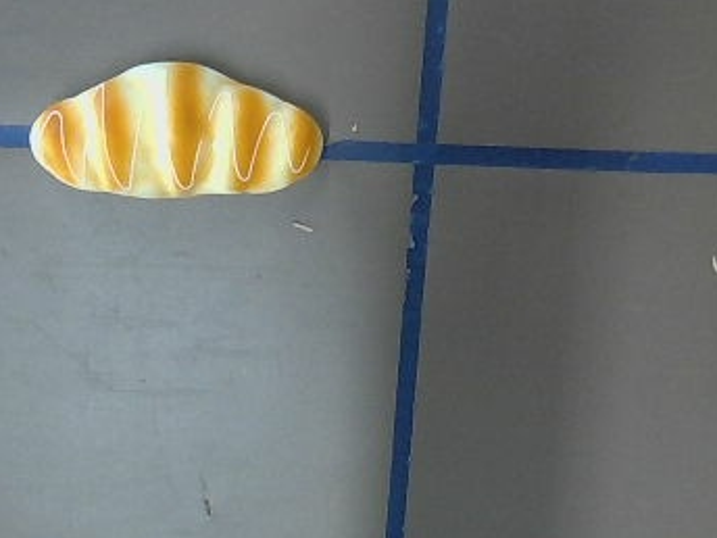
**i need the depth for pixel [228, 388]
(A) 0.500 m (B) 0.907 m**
(A) 0.500 m

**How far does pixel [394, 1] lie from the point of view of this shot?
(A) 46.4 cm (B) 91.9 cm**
(A) 46.4 cm

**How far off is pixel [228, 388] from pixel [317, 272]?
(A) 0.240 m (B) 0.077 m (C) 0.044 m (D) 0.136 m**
(B) 0.077 m

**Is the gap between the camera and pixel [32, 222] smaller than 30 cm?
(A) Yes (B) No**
(B) No

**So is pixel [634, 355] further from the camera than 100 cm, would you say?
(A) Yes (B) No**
(B) No

